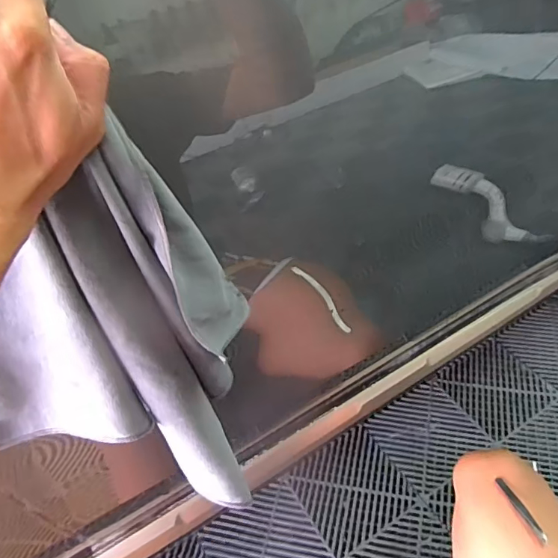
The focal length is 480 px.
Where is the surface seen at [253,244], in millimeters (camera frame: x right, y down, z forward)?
(-79, -114, 1622)

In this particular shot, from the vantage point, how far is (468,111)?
145.2 cm

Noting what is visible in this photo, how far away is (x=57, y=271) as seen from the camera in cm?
28.4

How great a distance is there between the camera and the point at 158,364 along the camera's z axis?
1.081 ft

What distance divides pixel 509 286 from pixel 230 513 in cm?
71.1

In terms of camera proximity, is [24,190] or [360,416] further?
[360,416]

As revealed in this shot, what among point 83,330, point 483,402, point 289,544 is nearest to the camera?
point 83,330

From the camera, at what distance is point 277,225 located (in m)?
1.62

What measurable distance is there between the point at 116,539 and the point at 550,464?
32.64 inches

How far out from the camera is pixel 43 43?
0.22m

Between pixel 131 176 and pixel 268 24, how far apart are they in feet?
0.98

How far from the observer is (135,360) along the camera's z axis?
0.32 m

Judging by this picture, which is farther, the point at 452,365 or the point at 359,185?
the point at 359,185

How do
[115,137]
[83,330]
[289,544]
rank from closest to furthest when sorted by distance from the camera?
[115,137], [83,330], [289,544]

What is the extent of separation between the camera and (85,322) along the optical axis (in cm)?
30.0

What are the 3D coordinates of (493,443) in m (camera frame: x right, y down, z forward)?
(0.461, 0.354, 0.973)

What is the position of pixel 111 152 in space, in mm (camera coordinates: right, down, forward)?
(-90, -68, 271)

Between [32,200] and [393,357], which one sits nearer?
[32,200]

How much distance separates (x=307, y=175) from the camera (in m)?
1.64

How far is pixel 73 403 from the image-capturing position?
0.33m

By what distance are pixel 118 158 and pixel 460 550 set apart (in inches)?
24.19

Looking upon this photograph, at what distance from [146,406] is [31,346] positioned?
8.4 centimetres

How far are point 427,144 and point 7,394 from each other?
146.6cm
